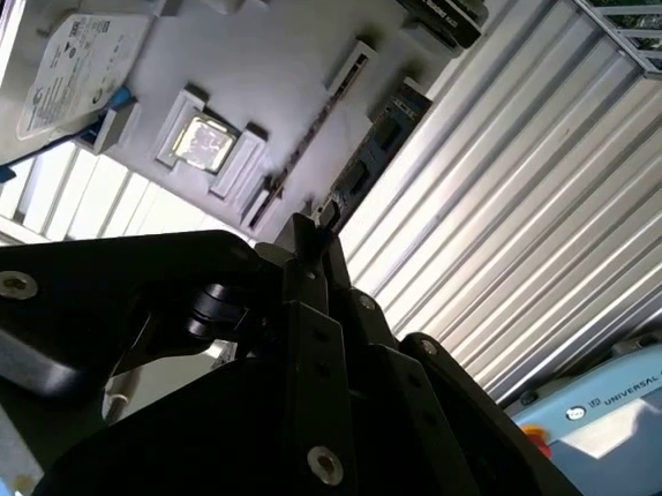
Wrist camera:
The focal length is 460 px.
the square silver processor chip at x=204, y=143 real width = 3.3 cm
